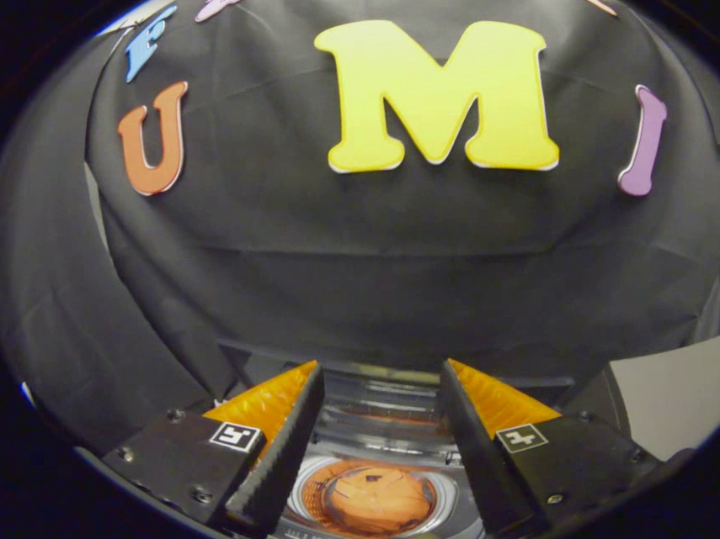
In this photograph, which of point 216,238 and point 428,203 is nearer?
point 428,203

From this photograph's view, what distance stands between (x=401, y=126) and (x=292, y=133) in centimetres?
17.7

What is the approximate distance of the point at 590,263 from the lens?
15.91 inches

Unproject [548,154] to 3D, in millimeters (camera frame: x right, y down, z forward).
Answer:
(287, -204, 305)

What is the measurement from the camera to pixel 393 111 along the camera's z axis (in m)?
0.331

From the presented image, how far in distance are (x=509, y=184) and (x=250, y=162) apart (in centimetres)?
44.4

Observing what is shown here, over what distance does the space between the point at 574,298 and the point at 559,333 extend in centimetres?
12.2

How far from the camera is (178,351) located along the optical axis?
806 millimetres

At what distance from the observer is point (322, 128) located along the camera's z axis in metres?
0.369

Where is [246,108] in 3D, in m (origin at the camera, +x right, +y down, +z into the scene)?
(-0.212, -0.320, 0.363)

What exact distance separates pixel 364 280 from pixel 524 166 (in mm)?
369

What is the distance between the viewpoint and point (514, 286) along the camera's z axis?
467mm

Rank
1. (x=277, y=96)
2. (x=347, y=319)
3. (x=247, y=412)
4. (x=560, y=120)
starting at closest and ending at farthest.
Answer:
(x=247, y=412) → (x=560, y=120) → (x=277, y=96) → (x=347, y=319)

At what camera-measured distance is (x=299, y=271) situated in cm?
53.9

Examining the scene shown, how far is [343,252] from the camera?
49.4cm

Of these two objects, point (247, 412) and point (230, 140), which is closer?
point (247, 412)

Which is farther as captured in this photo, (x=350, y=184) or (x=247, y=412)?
(x=350, y=184)

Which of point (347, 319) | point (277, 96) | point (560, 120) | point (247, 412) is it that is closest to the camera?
point (247, 412)

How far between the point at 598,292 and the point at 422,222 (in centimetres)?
46.1

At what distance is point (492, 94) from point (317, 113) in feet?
0.890

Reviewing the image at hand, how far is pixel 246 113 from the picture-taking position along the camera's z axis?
368mm

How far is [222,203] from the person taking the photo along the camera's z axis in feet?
1.587

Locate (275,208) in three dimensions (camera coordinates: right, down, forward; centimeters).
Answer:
(-15.6, -12.5, 46.9)
